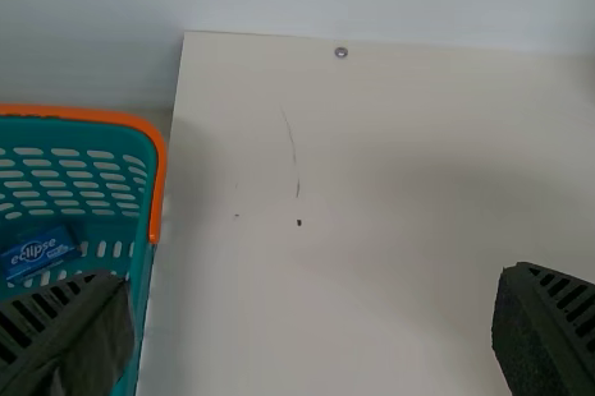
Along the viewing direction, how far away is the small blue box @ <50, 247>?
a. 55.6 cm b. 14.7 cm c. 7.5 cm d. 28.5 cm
a

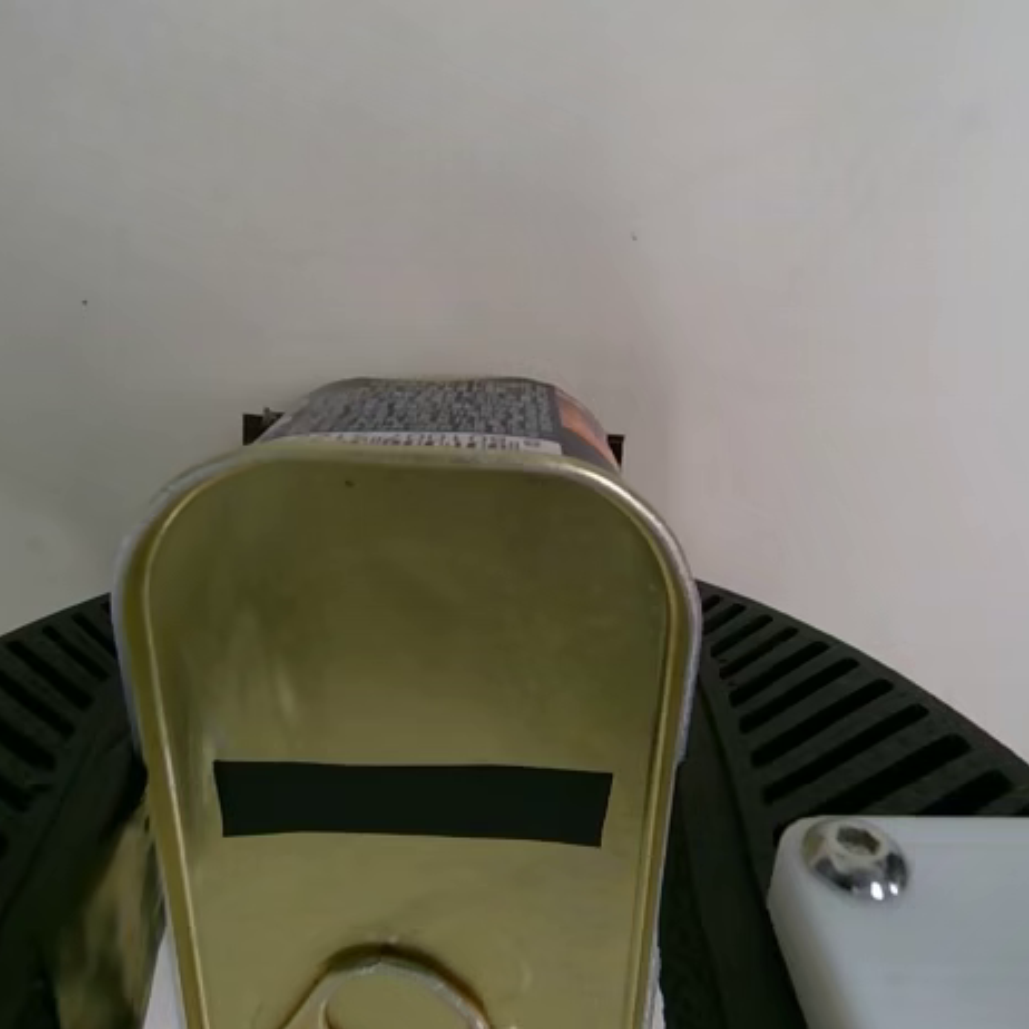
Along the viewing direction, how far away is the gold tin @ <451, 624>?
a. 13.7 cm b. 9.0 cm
b

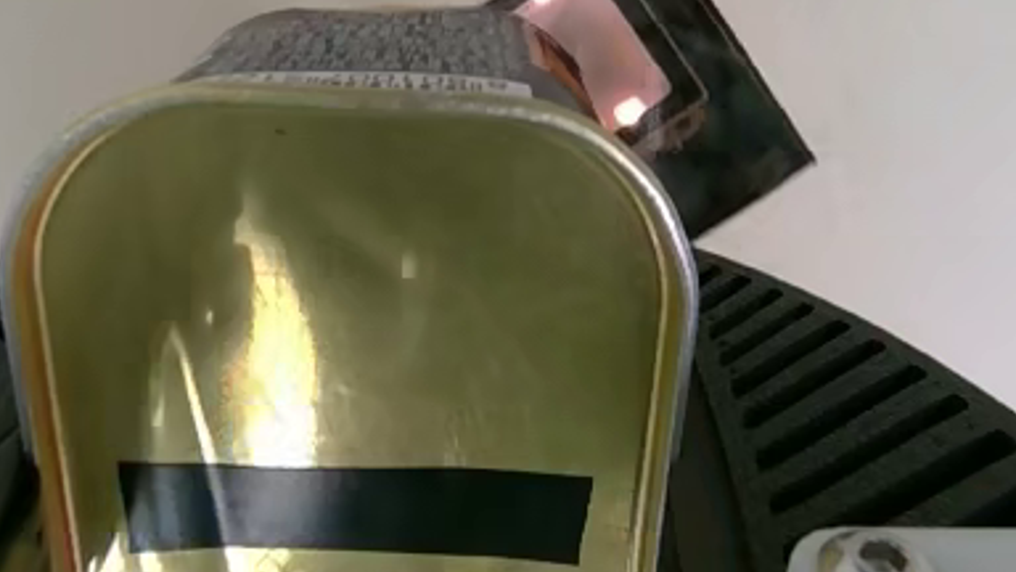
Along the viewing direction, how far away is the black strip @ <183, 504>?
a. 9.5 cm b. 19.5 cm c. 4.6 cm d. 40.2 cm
a

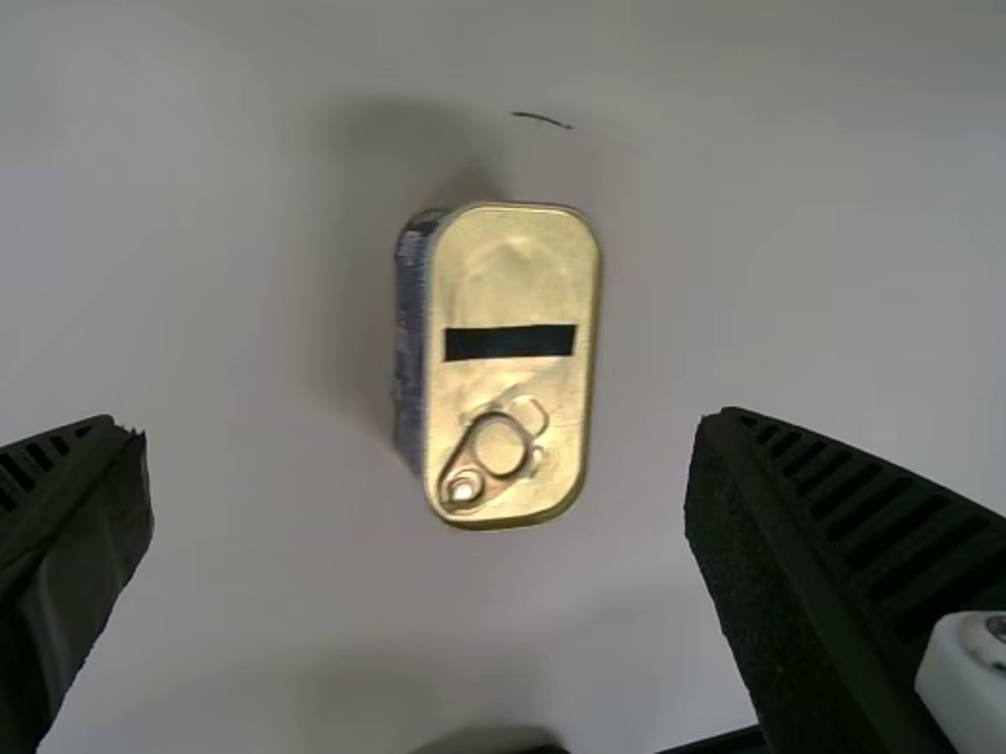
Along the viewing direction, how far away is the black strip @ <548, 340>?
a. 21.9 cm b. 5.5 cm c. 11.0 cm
a

